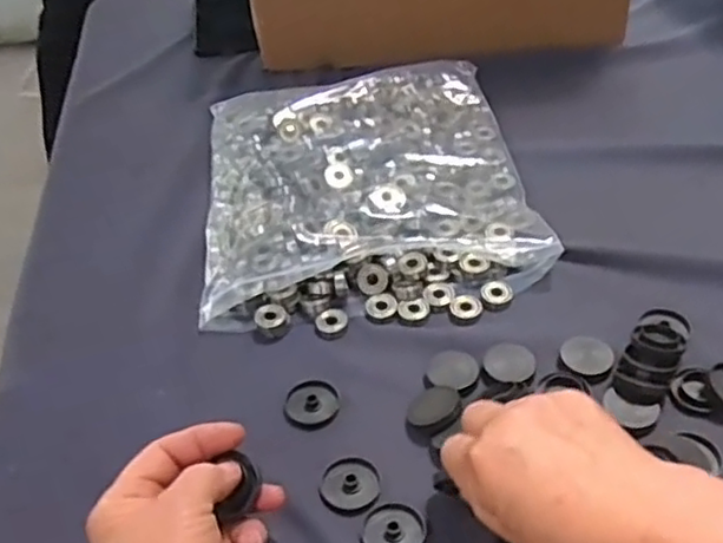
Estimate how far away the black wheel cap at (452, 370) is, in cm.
48.4
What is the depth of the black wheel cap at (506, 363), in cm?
48.5
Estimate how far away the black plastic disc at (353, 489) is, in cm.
43.1
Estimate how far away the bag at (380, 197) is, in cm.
62.0
